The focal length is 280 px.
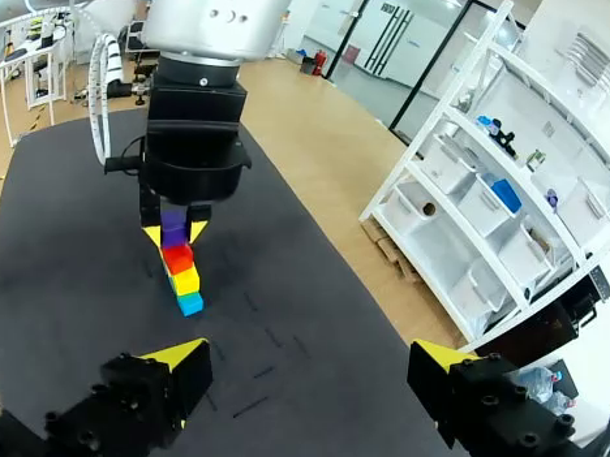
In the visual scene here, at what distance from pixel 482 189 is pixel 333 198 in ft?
3.440

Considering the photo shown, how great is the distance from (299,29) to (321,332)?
4837mm

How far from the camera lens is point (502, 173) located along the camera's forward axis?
1399 millimetres

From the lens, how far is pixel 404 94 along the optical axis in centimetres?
314.4

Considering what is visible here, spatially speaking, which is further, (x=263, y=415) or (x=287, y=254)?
(x=287, y=254)

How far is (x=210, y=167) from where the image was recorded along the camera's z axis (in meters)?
0.152

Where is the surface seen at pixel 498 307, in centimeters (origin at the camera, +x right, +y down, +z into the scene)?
(108.8, 43.4, 122.4)

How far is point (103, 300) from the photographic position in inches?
12.56

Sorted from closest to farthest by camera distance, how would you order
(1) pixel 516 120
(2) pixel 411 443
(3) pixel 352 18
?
(2) pixel 411 443 → (1) pixel 516 120 → (3) pixel 352 18

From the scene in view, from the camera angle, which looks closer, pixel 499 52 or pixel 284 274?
pixel 284 274

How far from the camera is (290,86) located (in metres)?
3.227

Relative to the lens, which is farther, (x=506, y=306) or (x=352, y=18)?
(x=352, y=18)

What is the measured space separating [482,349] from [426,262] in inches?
29.11

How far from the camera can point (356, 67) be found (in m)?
3.548

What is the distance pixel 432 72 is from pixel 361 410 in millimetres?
3531

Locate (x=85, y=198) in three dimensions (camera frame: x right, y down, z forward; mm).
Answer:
(-429, -67, 409)

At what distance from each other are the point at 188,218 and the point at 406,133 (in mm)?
3648

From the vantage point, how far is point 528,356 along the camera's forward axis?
3.740 ft

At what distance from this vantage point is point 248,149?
2.234ft

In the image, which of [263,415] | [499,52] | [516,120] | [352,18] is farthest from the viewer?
[352,18]

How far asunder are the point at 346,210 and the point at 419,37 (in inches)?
105.90

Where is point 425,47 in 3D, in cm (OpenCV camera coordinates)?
(145.2, -230.1, 264.8)

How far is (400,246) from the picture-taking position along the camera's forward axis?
166.2cm
